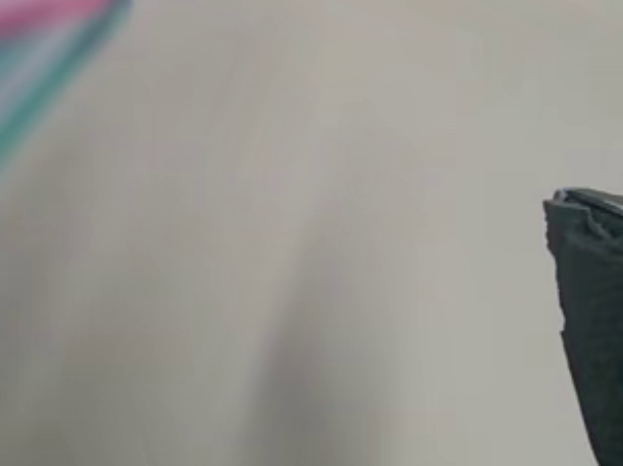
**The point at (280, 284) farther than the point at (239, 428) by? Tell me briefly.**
It's 28 mm deeper.

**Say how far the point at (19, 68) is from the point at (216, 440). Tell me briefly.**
Approximately 95 mm.

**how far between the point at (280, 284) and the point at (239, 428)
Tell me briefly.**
Estimated: 40 mm.

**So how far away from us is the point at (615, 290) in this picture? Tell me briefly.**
About 90 mm from the camera.

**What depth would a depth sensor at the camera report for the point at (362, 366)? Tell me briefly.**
Maybe 192 mm.

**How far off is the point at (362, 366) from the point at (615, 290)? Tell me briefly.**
106 mm or so.

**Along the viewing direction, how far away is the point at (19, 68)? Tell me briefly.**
Roughly 182 mm from the viewpoint.

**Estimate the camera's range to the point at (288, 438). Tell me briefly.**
Maybe 174 mm.

